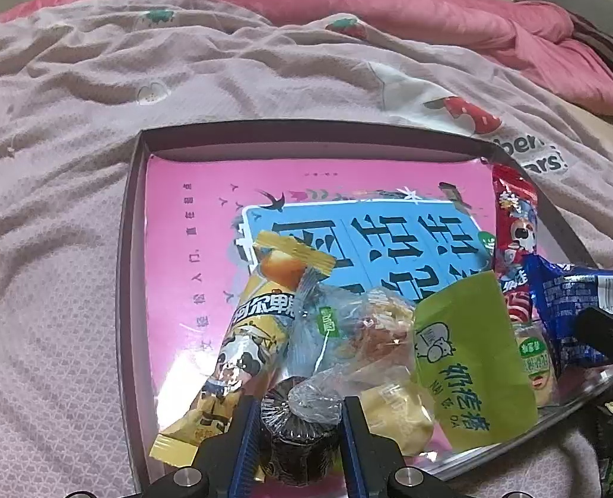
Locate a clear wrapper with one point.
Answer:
(298, 441)

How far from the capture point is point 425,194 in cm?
26.4

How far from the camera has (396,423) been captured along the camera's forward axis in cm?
11.2

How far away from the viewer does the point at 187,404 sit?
13.2 centimetres

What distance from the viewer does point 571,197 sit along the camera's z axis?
11.68 inches

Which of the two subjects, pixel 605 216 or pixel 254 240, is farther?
pixel 605 216

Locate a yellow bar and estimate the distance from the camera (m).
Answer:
(251, 334), 0.130 m

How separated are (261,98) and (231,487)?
0.30 metres

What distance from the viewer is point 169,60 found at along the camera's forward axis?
0.34 meters

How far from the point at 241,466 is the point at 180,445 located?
0.138ft

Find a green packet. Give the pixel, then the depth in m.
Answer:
(473, 364), 0.116 m

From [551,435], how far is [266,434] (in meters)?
0.17

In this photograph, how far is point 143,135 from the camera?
21.2cm

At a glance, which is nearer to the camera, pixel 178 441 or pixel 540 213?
pixel 178 441

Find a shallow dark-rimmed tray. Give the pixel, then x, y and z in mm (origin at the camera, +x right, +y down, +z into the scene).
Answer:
(126,286), at (-75, 14, 140)

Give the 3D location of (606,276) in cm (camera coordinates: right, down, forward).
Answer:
(16.8, 0.6, 15.5)

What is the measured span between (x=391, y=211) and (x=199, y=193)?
12.4 cm

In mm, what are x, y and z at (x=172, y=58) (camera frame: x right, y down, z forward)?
(-140, -211, 340)

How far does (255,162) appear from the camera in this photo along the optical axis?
24.8 centimetres

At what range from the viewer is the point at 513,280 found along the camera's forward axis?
18.0 centimetres

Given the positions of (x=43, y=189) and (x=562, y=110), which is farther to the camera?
(x=562, y=110)
